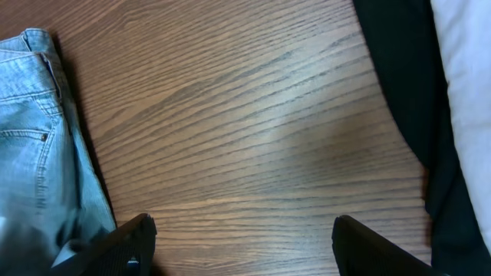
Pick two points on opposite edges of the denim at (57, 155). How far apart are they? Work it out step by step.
Actual span ≈ 24.5 cm
Edge pixels: (57, 55), (57, 254)
Span in pixels = 254 - 55 = 199 px
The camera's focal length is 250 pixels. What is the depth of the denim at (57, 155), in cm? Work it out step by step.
Depth = focal length * actual span / span in pixels = 250 * 24.5 / 199 = 30.8 cm
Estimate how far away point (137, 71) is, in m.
0.265
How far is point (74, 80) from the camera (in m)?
0.294
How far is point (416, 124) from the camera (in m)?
0.187
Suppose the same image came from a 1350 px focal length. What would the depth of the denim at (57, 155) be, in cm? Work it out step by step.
Depth = focal length * actual span / span in pixels = 1350 * 24.5 / 199 = 166.2 cm
